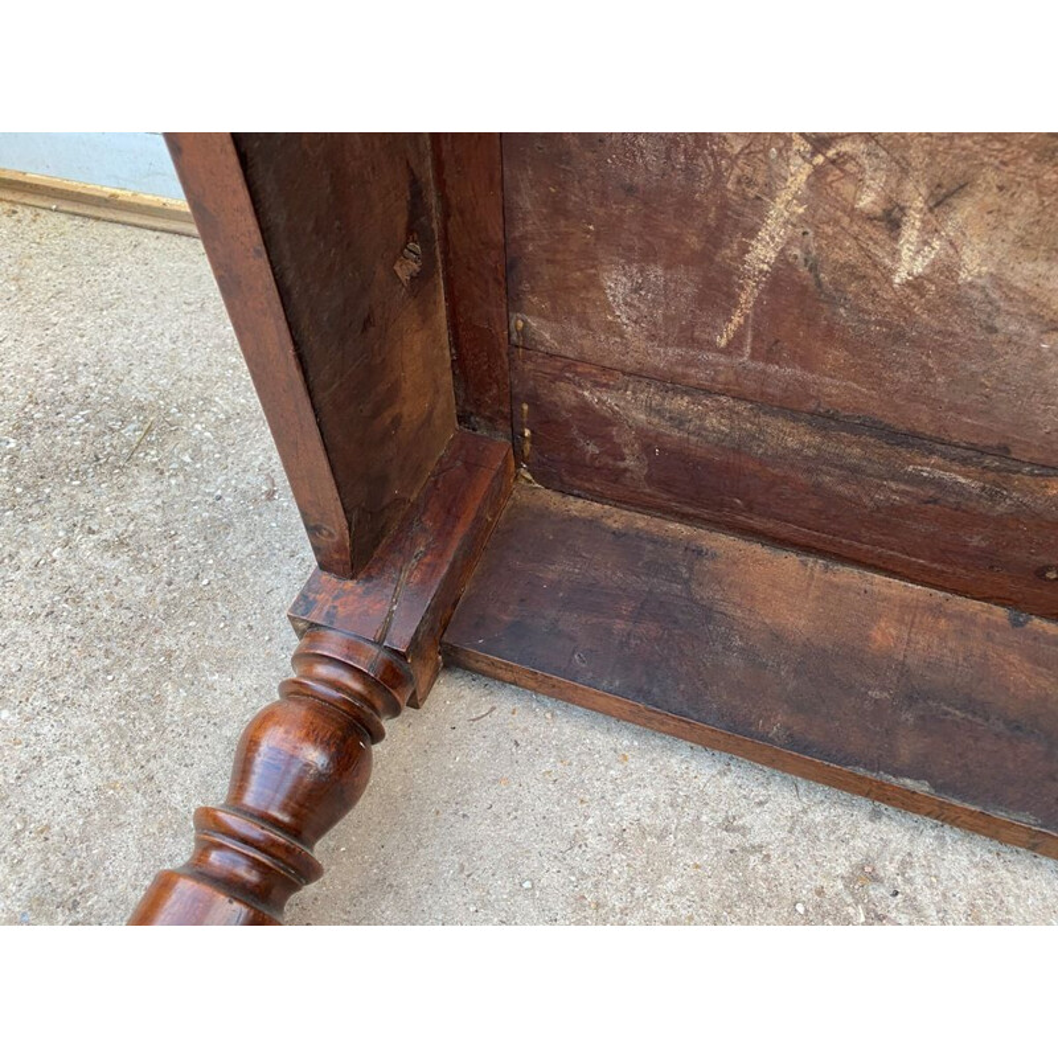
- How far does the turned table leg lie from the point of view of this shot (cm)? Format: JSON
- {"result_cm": 78.8}
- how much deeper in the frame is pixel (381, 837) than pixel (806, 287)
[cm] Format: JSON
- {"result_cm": 11.9}
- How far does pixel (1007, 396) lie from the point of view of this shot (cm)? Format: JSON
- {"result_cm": 75.1}
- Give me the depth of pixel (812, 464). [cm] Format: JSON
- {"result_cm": 84.1}
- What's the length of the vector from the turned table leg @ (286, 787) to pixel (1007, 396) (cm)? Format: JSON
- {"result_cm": 43.4}
